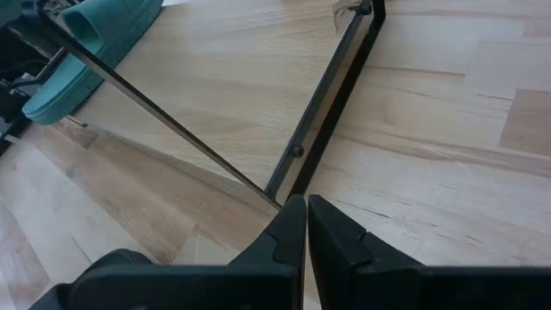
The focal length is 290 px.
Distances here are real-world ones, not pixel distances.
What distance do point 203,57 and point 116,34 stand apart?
166 millimetres

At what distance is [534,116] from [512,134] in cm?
1.7

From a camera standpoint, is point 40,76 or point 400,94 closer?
point 400,94

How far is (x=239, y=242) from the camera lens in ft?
0.733

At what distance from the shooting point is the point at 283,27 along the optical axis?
257 millimetres

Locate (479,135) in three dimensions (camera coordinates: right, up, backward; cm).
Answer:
(12.9, 1.2, -18.1)

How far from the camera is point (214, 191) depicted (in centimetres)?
26.0

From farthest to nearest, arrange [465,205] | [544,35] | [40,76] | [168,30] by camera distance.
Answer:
[40,76] > [168,30] > [544,35] > [465,205]

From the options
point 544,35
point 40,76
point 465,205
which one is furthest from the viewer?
point 40,76

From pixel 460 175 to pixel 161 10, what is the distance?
430mm

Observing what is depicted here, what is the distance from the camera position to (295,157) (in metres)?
0.190

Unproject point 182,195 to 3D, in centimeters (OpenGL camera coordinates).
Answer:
(-8.9, -3.9, -27.7)

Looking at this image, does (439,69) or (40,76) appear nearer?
(439,69)

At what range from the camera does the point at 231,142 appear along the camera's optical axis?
0.713ft

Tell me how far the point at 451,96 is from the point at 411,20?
0.091 meters

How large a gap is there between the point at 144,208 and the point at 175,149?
90 millimetres

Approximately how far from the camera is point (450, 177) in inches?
6.96

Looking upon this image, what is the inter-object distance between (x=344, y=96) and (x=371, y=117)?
30 mm

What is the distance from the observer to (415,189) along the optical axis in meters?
0.183

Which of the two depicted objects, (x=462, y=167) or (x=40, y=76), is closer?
(x=462, y=167)

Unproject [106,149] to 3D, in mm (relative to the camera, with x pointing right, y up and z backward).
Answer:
(-224, 8, -384)

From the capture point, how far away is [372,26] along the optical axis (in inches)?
9.98

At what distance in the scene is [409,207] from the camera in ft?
0.589
